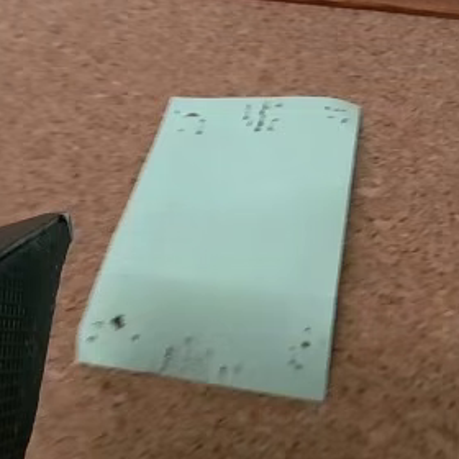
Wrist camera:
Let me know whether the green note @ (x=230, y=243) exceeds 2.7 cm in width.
yep
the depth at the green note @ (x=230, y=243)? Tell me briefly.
The green note @ (x=230, y=243) sits 13.8 cm from the camera.
